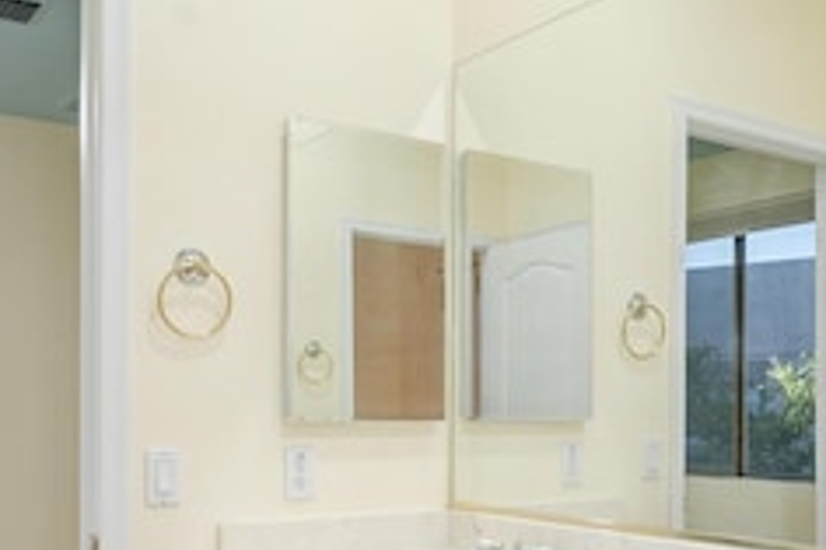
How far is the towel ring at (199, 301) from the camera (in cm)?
210.0
